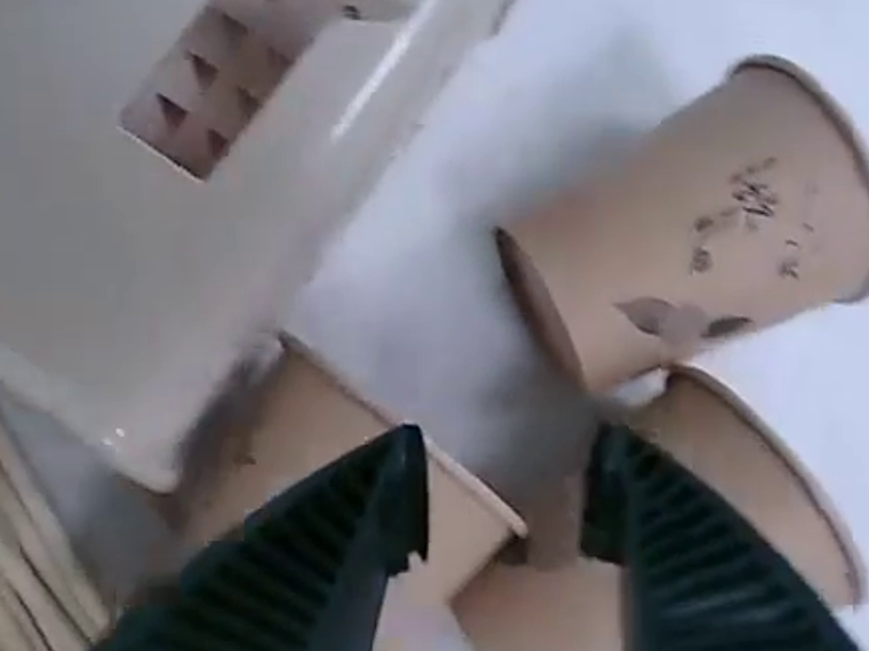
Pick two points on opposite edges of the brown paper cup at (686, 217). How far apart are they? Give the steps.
Actual size ≈ 5.5 cm
Edges: (641, 152), (762, 327)
Apparent size = √((762 - 641)² + (327 - 152)²) = 213 px
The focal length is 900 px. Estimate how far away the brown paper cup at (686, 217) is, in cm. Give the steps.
Depth = focal length × actual size / apparent size = 900 × 5.5 / 213 = 23.2 cm
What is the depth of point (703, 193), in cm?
22.5
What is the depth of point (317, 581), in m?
0.10
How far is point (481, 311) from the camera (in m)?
0.27
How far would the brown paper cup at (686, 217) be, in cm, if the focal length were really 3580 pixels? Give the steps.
Depth = focal length × actual size / apparent size = 3580 × 5.5 / 213 = 92.4 cm
